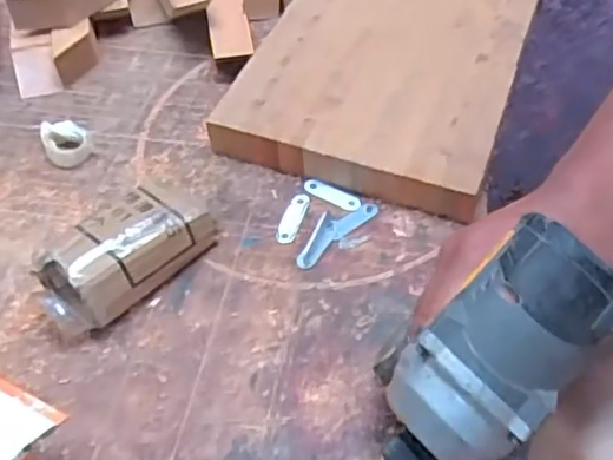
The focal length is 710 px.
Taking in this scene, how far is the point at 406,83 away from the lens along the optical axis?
2.195 feet

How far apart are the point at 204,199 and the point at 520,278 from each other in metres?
0.410

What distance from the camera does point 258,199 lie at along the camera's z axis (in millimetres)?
652

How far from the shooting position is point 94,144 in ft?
2.303

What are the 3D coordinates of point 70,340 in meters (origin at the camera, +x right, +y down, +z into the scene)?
(-0.174, 0.080, 0.576)

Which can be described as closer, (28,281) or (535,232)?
(535,232)

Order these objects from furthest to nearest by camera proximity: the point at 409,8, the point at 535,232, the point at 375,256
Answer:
the point at 409,8 → the point at 375,256 → the point at 535,232

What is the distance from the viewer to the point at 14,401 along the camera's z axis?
0.484m

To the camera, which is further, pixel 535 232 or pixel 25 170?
pixel 25 170

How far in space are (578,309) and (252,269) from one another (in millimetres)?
367

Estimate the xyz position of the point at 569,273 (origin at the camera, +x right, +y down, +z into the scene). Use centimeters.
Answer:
(10.4, 1.7, 27.0)

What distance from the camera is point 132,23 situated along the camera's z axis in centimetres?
82.2

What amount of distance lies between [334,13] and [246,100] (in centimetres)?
15.8

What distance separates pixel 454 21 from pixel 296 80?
19.0 centimetres

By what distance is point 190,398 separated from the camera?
0.541 metres

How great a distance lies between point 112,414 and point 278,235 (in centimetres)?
18.7

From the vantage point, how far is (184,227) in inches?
23.03

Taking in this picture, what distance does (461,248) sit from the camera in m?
0.342

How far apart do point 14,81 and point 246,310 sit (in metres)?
0.370

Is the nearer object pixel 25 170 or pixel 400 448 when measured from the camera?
pixel 400 448

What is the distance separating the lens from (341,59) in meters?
0.693

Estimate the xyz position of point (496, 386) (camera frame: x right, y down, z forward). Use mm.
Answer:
(73, 58, 269)

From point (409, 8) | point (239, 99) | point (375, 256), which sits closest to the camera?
point (375, 256)
